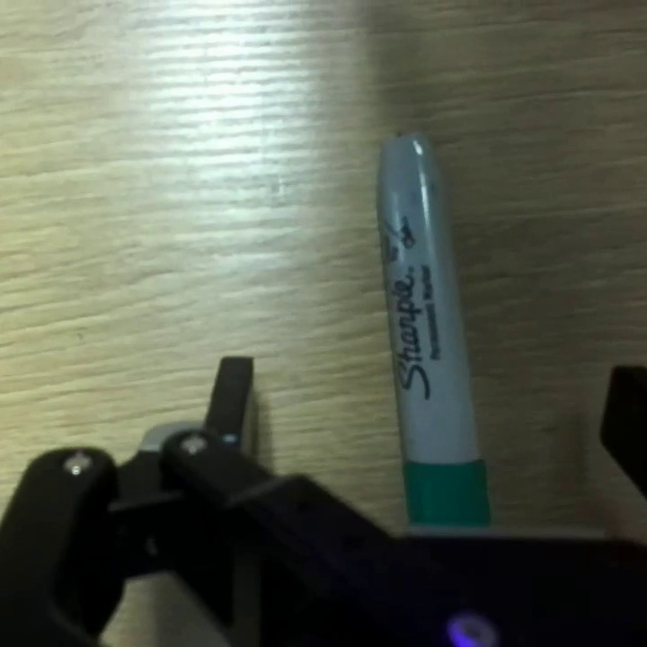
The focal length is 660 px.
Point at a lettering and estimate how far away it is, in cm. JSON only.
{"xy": [411, 333], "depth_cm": 18.2}
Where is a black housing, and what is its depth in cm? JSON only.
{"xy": [539, 580], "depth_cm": 8.8}
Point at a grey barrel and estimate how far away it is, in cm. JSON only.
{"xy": [440, 431], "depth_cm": 17.8}
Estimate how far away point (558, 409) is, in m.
0.190
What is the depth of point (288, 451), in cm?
19.0
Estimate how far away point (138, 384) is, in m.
0.190
